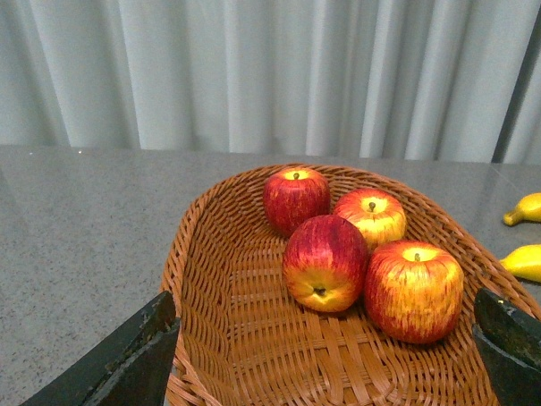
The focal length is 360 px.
**I need to know whether the apple basket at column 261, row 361 is less than 360 mm from the hand's fingertips. Answer in JSON.**
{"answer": true}

